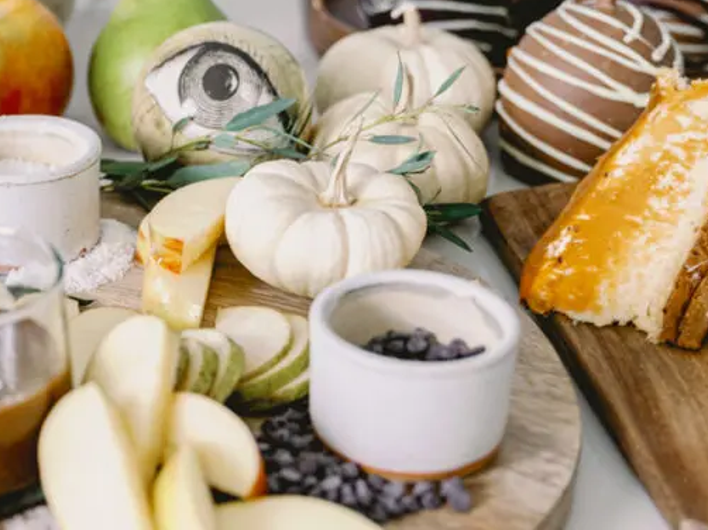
[request] How far does the white mini pumpkin at <322, 223> extend at its longest, in centimeters?
[reply] 7.5 cm
[request] Jaw opening for the ramekin of chocolate chip at <413, 374>, in centimeters?
[reply] 7.4 cm
[request] Seen from the camera, which is farther off, the ramekin of chocolate chip at <413, 374> or the olive branch sprig?
[reply] the olive branch sprig
